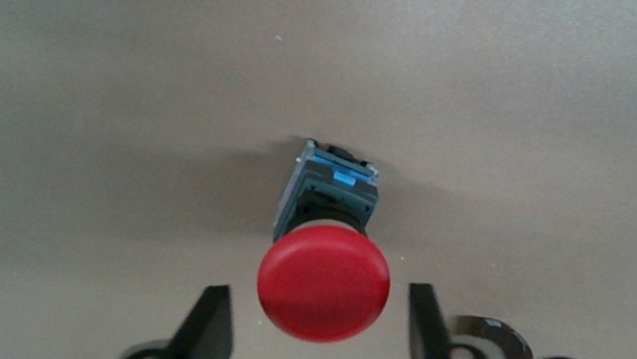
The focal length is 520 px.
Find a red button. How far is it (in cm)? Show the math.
Location: (323, 277)
Edges: (257, 283), (388, 283)
Apparent span = 388 − 257 = 131 px
Physical span ≈ 3.8 cm
Distance from the camera = focal length × physical span / apparent span = 520 × 3.8 / 131 = 15.1 cm
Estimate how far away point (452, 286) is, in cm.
24.1
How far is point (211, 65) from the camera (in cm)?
20.6
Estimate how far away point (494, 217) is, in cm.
23.2
